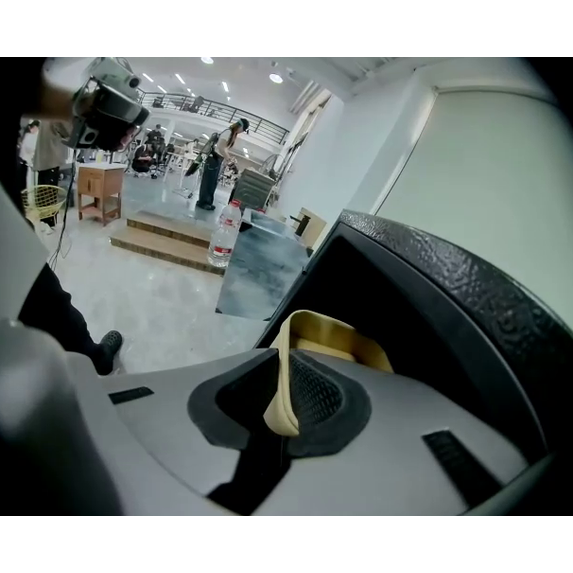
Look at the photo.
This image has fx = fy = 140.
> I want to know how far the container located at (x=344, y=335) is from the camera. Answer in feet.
0.6 ft
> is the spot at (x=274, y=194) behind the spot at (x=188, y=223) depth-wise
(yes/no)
yes
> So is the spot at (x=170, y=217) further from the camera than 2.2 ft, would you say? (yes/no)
yes
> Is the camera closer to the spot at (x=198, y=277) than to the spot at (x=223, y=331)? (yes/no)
no
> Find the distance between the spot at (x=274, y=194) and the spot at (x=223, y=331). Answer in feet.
8.1 ft
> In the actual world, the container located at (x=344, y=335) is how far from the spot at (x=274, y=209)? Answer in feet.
7.6 ft
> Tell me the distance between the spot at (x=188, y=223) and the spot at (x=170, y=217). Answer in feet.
0.9 ft
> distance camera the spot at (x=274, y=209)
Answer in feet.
6.8 ft
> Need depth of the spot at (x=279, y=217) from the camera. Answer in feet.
6.2 ft
